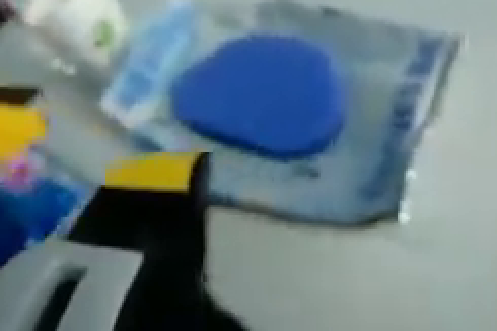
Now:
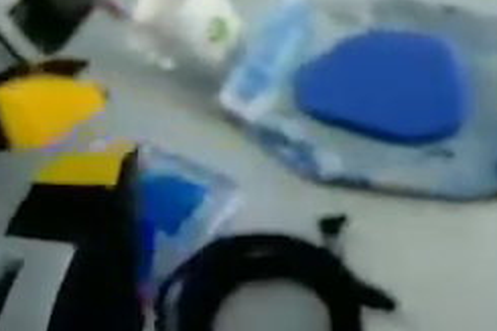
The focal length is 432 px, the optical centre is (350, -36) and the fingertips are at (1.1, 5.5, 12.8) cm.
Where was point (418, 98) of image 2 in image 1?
[291, 109]
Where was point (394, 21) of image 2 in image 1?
[280, 25]
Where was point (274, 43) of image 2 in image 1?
[160, 48]
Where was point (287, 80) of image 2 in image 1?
[167, 87]
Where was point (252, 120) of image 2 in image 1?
[130, 128]
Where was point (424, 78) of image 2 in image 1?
[299, 87]
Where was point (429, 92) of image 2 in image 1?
[302, 103]
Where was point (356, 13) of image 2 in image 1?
[240, 16]
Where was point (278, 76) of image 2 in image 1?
[162, 82]
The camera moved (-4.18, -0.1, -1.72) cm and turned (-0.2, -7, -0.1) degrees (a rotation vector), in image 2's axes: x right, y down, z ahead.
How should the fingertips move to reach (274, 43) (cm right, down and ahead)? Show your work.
In image 1: (160, 48)
Lens distortion: too large to triangulate
Estimated depth ≈ 29.9 cm
Right of the camera ≈ -5.4 cm
Down from the camera ≈ 5.6 cm
Offset = (right, down, depth) - fingertips = (-5.4, 5.6, 29.9) - (1.1, 5.5, 12.8) = (-6.5, 0.1, 17.1) cm
Between the fingers? no
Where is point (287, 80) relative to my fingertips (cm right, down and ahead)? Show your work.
In image 1: (167, 87)
Lens distortion: too large to triangulate
Estimated depth ≈ 27.9 cm
Right of the camera ≈ -4.3 cm
Down from the camera ≈ 7.7 cm
Offset = (right, down, depth) - fingertips = (-4.3, 7.7, 27.9) - (1.1, 5.5, 12.8) = (-5.4, 2.2, 15.1) cm
Between the fingers? no
